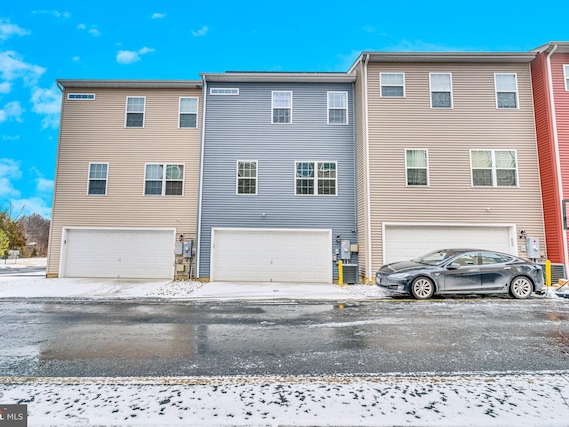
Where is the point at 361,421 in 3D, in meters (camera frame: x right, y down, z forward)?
(0.61, 1.64, 2.56)

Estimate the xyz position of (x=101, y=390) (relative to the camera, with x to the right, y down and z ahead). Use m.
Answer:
(-1.78, 1.71, 3.09)

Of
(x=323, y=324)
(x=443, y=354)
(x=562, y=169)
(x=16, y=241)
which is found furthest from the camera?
(x=16, y=241)

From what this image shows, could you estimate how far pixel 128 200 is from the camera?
13690mm

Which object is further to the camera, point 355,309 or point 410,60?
point 410,60

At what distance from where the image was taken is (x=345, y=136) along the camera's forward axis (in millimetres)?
13822

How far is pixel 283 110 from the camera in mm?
13977

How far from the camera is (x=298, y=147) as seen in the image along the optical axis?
45.1ft

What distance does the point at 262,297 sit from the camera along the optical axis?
9583mm

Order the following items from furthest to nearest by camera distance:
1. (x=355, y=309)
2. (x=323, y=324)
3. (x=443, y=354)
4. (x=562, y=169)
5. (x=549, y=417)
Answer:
(x=562, y=169)
(x=355, y=309)
(x=323, y=324)
(x=443, y=354)
(x=549, y=417)

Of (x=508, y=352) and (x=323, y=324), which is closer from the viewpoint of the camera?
(x=508, y=352)

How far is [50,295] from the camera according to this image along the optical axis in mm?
9458

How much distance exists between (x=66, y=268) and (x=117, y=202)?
3481 mm

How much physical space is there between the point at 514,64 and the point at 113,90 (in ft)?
55.7

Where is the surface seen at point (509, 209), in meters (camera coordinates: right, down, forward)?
(8.60, -0.16, 12.53)

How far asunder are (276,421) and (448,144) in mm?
12969

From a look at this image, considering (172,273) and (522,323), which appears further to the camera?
(172,273)

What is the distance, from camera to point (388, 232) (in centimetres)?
1254

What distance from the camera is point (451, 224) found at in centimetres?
1247

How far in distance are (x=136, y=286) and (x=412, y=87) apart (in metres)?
13.1

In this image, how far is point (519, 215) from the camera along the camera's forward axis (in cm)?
1252

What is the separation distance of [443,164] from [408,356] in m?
10.4

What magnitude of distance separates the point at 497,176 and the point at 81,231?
1718 cm
